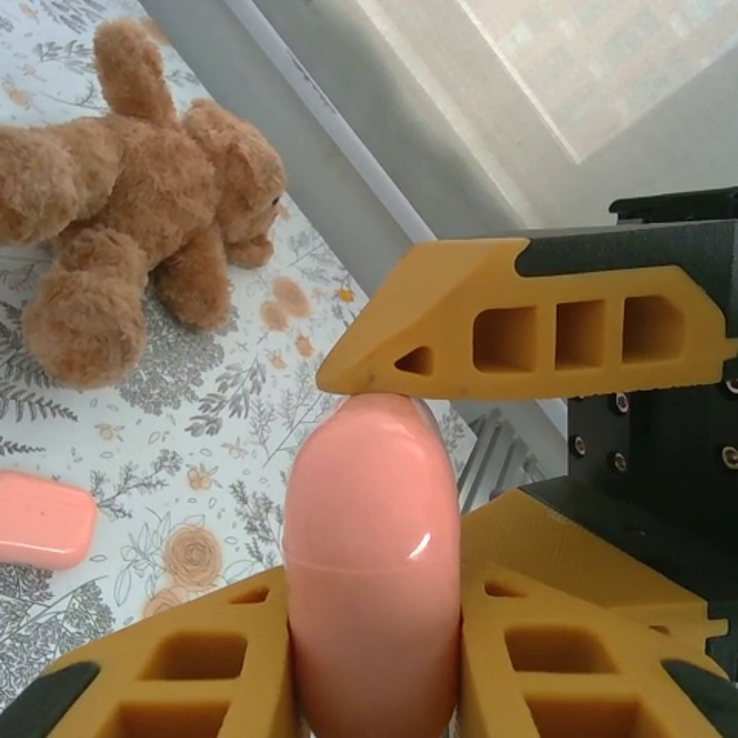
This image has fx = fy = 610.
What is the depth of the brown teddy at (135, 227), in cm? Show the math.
Physical size ≈ 17.1 cm
Endpoints: (58, 124), (211, 328)
Apparent size = √((211 − 58)² + (328 − 124)²) = 255 px
Distance = focal length × physical size / apparent size = 610 × 17.1 / 255 = 40.9 cm
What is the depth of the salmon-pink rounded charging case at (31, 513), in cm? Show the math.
Physical size ≈ 4.1 cm
Endpoints: (19, 563), (40, 479)
Apparent size = √((40 − 19)² + (563 − 479)²) = 87 px
Distance = focal length × physical size / apparent size = 610 × 4.1 / 87 = 28.7 cm
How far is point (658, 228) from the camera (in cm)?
9.1
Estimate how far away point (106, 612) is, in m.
0.319
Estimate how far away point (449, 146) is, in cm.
70.7
